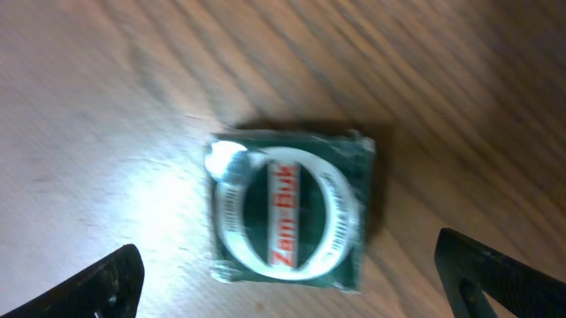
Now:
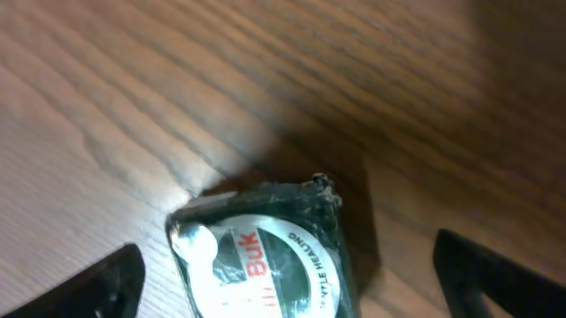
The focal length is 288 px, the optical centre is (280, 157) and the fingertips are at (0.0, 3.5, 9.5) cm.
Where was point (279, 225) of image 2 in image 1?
[317, 164]
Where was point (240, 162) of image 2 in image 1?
[281, 106]
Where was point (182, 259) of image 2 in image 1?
[214, 178]
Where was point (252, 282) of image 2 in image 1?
[275, 211]
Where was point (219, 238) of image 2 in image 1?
[257, 165]
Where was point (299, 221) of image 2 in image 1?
[337, 163]
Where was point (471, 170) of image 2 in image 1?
[481, 157]
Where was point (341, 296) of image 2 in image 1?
[357, 239]
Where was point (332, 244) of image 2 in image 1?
[360, 191]
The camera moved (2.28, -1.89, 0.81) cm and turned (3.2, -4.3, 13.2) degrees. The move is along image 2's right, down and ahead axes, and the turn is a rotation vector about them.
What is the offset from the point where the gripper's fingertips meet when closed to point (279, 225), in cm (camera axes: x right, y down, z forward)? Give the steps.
In image 1: (317, 164)
Lens distortion: small
Without the rotation = (317, 164) rotated by (-3.2, 4.3, -13.2) degrees = (342, 169)
Disparity in x = 342 - 279 = 63 px
Pixels from centre = 342 - 280 = 62 px
Depth = (focal length * move right - pixels from centre * move ahead) / disparity = (288 * 2.28 - 62 * 0.81) / 63 = (656.64 - 50.22) / 63 = 606.42 / 63 = 9.6 cm
Right of the camera = (x - centre x) * depth / focal length = (279 - 280) * 9.6 / 288 = 0.0 cm
Down from the camera = (y - centre y) * depth / focal length = (225 - 157) * 9.6 / 288 = 2.3 cm
From the fingertips = (right, down, depth) - fingertips = (0.0, 2.3, 9.6) - (0.0, 3.5, 9.5) = (0.0, -1.2, 0.1) cm
If I closed now, would that point be between the fingertips? maybe
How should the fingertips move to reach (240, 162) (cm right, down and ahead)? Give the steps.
In image 1: (281, 106)
Lens distortion: small
Without the rotation = (281, 106) rotated by (-3.2, 4.3, -13.2) degrees = (293, 121)
Disparity in x = 293 - 240 = 53 px
Pixels from centre = 293 - 280 = 13 px
Depth = (focal length * move right - pixels from centre * move ahead) / disparity = (288 * 2.28 - 13 * 0.81) / 53 = (656.64 - 10.53) / 53 = 646.11 / 53 = 12.2 cm
Right of the camera = (x - centre x) * depth / focal length = (240 - 280) * 12.2 / 288 = -1.7 cm
Down from the camera = (y - centre y) * depth / focal length = (162 - 157) * 12.2 / 288 = 0.2 cm
From the fingertips = (right, down, depth) - fingertips = (-1.7, 0.2, 12.2) - (0.0, 3.5, 9.5) = (-1.7, -3.3, 2.7) cm
If I closed now, would that point be between the fingertips? no
